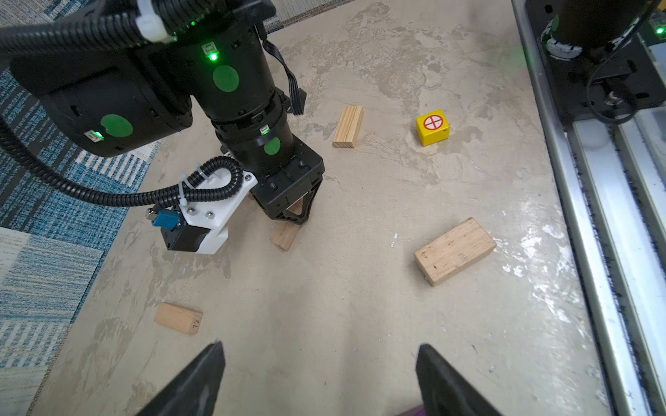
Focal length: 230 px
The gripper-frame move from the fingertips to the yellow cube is 13.4 centimeters right, 4.1 centimeters up and 21.9 centimeters forward.
